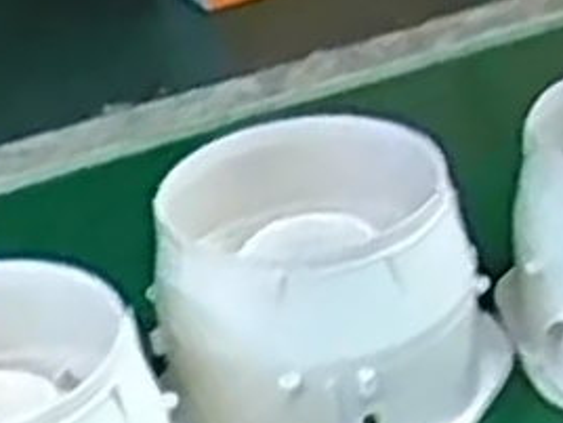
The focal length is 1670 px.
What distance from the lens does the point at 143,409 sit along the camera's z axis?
0.58m

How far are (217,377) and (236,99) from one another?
1.084 feet

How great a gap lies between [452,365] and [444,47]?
362mm

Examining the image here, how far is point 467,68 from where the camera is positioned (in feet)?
3.60

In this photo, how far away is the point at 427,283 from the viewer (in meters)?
0.64

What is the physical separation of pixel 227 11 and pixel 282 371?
498mm

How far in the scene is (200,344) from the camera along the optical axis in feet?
2.09

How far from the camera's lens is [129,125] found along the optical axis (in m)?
0.93

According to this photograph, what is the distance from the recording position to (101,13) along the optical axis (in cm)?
112.3

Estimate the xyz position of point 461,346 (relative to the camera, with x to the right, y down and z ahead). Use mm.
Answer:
(71, 53, 658)

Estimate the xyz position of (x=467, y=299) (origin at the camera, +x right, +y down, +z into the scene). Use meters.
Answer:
(0.073, 0.035, 0.657)

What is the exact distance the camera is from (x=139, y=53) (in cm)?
111.1

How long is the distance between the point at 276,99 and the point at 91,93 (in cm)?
20.9

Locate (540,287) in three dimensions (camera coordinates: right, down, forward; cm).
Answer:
(10.3, 3.0, 66.0)

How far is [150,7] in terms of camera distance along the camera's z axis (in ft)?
3.65

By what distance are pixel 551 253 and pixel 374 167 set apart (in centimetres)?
7.7

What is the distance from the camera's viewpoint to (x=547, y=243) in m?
0.66
